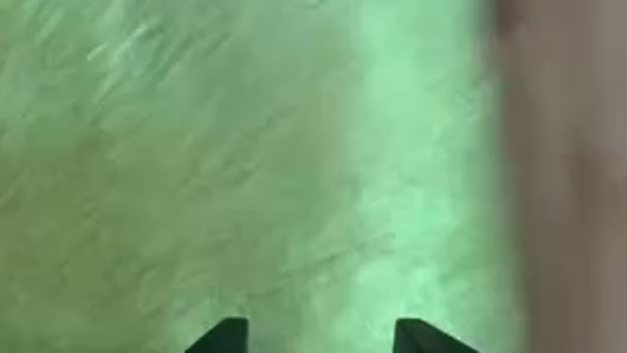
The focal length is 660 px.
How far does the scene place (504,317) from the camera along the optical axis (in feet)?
0.523

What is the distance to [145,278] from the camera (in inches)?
5.49

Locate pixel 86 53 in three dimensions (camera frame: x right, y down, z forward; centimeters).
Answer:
(-5.5, -3.0, 16.0)

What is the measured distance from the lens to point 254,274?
0.479 ft

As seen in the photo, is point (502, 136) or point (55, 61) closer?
point (55, 61)

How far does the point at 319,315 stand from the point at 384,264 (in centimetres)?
2.1

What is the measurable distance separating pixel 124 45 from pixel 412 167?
0.257ft

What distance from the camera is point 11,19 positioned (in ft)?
0.520

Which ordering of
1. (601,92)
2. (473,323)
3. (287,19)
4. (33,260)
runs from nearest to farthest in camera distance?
1. (33,260)
2. (473,323)
3. (287,19)
4. (601,92)

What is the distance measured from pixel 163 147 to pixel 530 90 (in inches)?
4.18

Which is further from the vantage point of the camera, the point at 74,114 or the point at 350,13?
the point at 350,13

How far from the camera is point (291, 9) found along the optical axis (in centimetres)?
18.0

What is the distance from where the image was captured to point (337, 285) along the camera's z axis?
5.90 inches

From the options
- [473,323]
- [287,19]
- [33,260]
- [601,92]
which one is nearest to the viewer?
[33,260]

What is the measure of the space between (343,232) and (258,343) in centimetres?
3.4

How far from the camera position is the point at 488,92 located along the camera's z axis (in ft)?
0.621

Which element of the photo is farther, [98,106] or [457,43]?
[457,43]

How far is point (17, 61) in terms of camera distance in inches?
6.08

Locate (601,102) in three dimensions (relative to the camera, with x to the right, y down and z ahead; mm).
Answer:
(83, -21, 199)

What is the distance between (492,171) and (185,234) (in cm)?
8.3

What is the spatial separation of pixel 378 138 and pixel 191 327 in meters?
0.068

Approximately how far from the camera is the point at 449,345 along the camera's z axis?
0.304ft

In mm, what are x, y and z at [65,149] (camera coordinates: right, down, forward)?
(-57, -6, 148)
